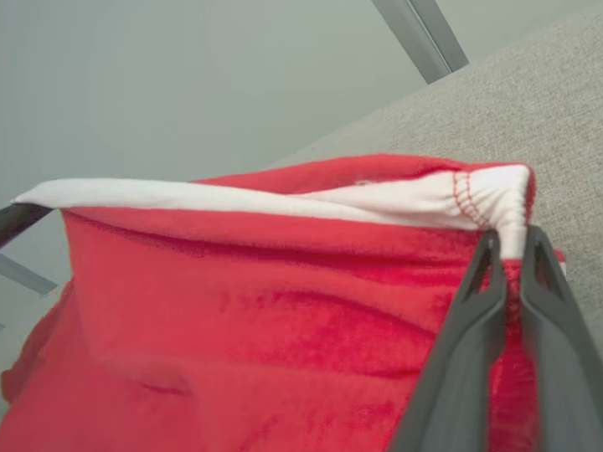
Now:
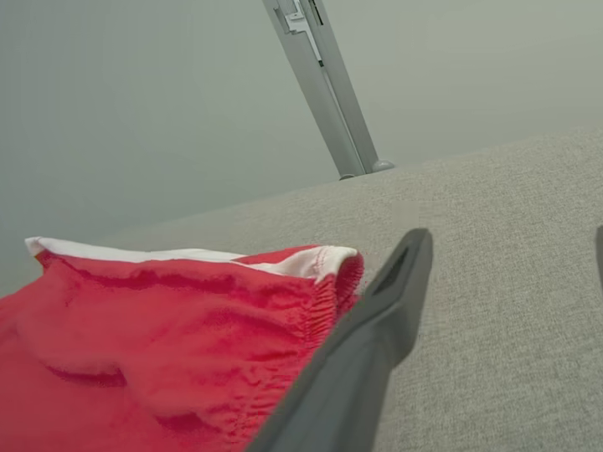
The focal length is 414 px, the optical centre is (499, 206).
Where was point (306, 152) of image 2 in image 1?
[390, 69]
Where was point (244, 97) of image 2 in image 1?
[310, 19]
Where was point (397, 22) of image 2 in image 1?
out of view
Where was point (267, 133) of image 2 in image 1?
[344, 56]
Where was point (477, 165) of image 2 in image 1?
out of view
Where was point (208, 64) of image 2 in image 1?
out of view
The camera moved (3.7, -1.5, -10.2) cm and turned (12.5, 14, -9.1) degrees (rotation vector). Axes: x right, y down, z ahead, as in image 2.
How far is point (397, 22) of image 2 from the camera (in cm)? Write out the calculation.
In image 1: out of view, so can't triangulate
Depth ≈ 59.8 cm
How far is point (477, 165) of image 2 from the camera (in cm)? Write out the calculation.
In image 1: out of view, so can't triangulate
Depth ≈ 36.9 cm
